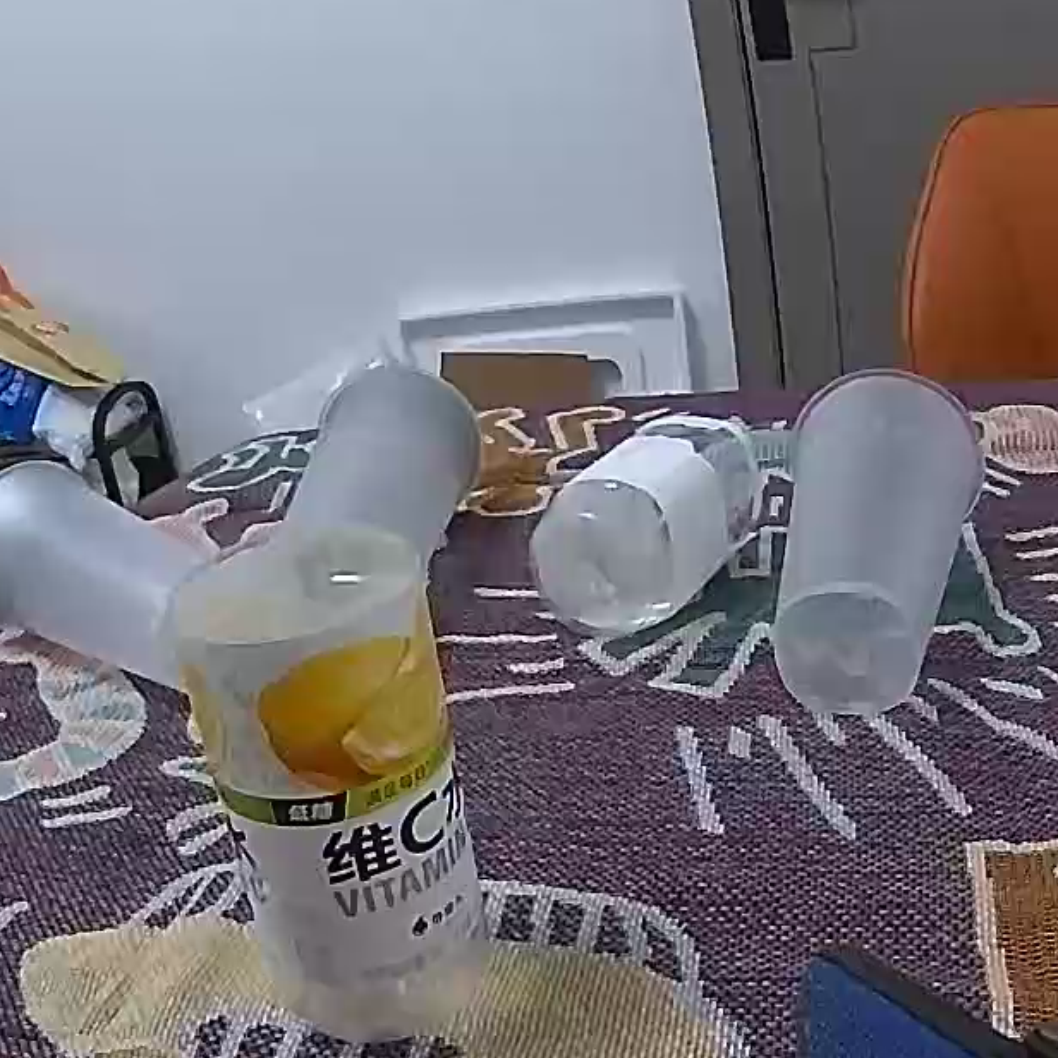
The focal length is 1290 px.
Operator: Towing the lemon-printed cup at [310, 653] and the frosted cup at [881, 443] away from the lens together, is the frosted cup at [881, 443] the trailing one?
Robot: no
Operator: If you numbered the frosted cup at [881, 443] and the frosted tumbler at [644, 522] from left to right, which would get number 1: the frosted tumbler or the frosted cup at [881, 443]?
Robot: the frosted tumbler
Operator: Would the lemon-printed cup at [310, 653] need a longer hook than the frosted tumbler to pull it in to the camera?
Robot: no
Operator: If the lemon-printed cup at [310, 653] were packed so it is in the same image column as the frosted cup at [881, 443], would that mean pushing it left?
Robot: no
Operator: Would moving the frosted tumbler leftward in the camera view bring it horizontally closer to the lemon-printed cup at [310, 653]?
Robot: yes
